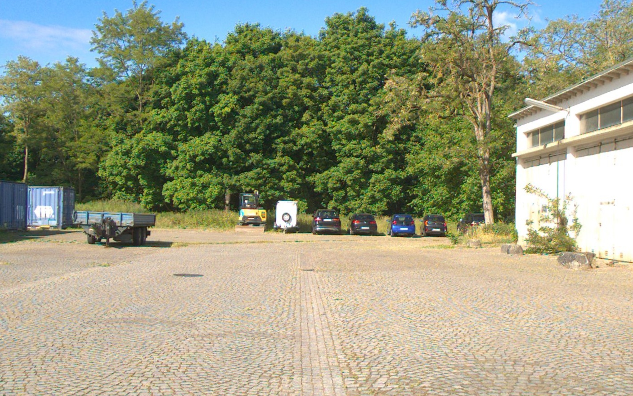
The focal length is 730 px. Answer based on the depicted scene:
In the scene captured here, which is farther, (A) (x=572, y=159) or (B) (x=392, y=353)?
(A) (x=572, y=159)

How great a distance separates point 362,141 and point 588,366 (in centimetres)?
5458

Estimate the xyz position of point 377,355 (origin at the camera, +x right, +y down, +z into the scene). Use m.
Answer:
(0.66, 1.62, 7.85)

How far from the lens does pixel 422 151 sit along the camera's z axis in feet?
201

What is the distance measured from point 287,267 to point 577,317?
478 inches

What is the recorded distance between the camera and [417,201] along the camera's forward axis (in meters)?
60.9

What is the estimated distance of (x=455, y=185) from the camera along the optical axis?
5949 centimetres

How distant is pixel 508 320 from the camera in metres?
10.4

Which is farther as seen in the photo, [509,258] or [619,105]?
[509,258]

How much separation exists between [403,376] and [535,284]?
957 cm

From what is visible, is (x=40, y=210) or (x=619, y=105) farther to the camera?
(x=40, y=210)

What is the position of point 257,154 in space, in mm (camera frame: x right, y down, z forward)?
(-5163, -3628, 63257)

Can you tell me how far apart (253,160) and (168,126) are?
27.1 ft

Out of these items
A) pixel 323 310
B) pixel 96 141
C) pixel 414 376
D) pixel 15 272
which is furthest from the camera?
pixel 96 141

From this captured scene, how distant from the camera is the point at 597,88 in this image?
24.0m

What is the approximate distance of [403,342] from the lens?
8.59m

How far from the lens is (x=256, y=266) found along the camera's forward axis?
2149 centimetres

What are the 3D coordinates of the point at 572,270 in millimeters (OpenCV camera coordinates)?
(6809, 1838, 19272)

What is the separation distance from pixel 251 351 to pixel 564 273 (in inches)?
487

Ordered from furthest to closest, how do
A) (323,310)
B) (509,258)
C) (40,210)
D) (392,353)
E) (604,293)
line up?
(40,210), (509,258), (604,293), (323,310), (392,353)

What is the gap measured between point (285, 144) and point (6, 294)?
49145 mm

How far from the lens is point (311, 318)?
11.0 meters

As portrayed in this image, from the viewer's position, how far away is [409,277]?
17866mm
